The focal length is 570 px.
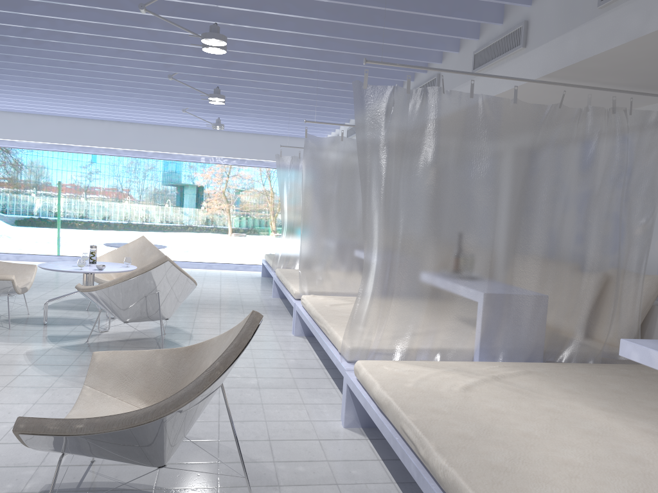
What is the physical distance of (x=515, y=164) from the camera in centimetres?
323

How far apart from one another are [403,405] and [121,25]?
140 inches

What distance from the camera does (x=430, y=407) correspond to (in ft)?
7.53

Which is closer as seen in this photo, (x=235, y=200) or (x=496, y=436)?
(x=496, y=436)

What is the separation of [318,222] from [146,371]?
2950mm

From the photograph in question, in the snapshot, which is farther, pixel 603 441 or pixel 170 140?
pixel 170 140

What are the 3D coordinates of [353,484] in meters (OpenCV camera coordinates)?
(0.10, 1.02, 2.45)

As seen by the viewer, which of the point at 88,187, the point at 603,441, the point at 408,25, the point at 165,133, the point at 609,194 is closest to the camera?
the point at 603,441

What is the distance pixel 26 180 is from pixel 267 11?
29.8 feet

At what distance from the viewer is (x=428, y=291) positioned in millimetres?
3147

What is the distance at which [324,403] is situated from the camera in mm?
3455

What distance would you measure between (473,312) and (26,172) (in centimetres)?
1043

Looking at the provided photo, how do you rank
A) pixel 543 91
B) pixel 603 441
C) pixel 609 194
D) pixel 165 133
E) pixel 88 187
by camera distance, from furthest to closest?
pixel 88 187, pixel 165 133, pixel 543 91, pixel 609 194, pixel 603 441

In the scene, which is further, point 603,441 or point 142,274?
point 142,274

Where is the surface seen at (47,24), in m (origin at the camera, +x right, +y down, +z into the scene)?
(-2.22, -1.75, 4.49)

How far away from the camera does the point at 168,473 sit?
244 cm

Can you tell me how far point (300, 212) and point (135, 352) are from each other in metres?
4.99

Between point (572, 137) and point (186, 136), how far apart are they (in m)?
7.71

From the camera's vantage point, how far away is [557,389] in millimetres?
2664

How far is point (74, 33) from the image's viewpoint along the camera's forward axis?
455 centimetres

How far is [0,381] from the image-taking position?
136 inches

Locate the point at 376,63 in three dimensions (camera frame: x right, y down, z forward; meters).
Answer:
(0.25, -0.97, 3.02)

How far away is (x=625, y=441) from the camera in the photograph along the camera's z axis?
6.63 feet
